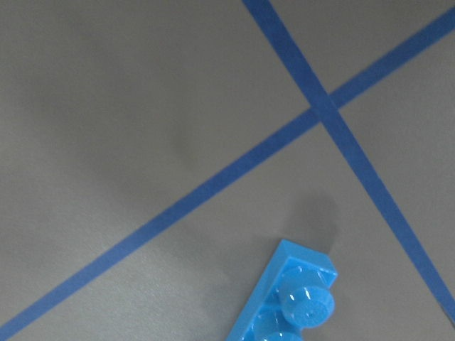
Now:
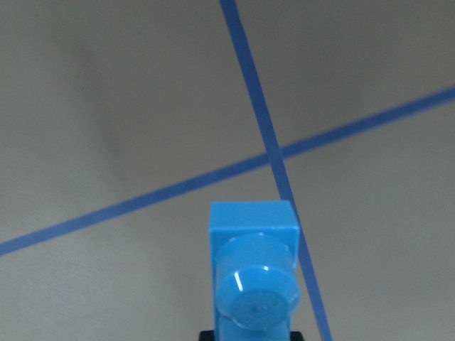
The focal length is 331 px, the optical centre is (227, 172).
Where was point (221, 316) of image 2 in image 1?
moved
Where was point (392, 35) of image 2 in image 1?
out of view
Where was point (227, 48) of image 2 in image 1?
out of view
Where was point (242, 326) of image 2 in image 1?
moved
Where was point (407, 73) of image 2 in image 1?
out of view
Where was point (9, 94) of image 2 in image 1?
out of view
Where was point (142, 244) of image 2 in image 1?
[160, 252]
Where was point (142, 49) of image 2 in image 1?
out of view
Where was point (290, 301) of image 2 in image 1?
moved
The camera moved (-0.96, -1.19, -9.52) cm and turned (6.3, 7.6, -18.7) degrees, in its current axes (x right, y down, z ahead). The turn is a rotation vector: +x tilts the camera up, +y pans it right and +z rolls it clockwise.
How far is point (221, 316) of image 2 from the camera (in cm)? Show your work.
Same point in image 1: it moved, so can't triangulate
Depth by eye ≈ 14.1 cm
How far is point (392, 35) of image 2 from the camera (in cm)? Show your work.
Same point in image 1: out of view, so can't triangulate
Depth by eye ≈ 24.9 cm
